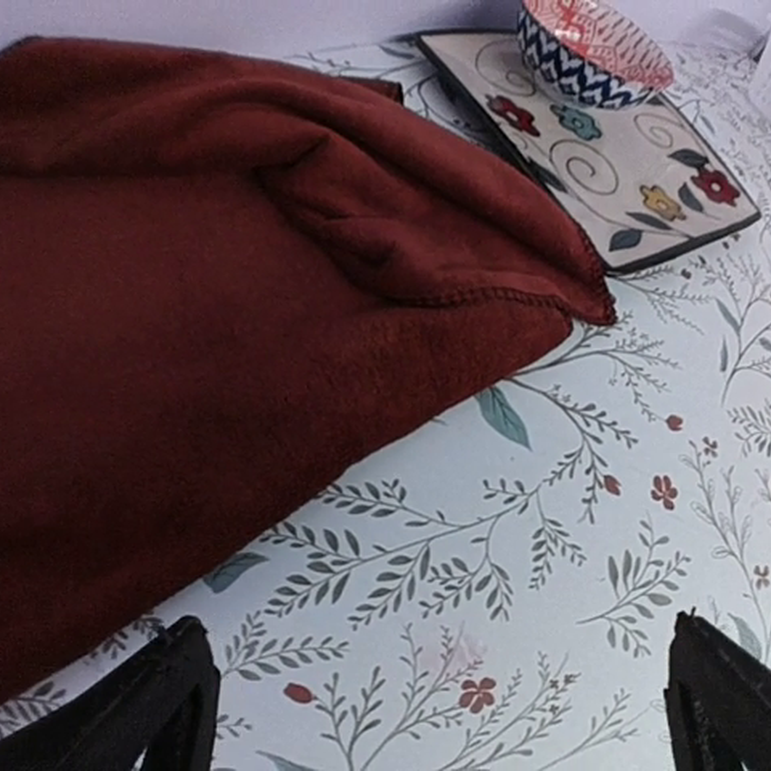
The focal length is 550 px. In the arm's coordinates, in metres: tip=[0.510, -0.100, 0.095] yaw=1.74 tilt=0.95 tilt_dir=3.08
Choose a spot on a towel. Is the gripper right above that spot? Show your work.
Towel: pixel (222, 272)
Where the gripper would land: (360, 643)
Gap right in the image ≈ -0.068 m
Gap up in the image ≈ 0.135 m
Image right, in the arm's axes = (cos(yaw), sin(yaw)) = (cos(1.74), sin(1.74)) = (-0.168, 0.986)
Image up, in the arm's axes = (-sin(yaw), cos(yaw)) = (-0.986, -0.168)
Move = gap right · image right + gap up · image up = -0.068 · (-0.168, 0.986) + 0.135 · (-0.986, -0.168) = (-0.122, -0.090) m
Target = tip + move = (0.510, -0.100) + (-0.122, -0.090) = (0.388, -0.190) m
Distance to move = √((-0.122)² + (-0.090)²) = 0.152 m
Lined up (within 0.02 m)? 0.152 ≥ 0.02, so no
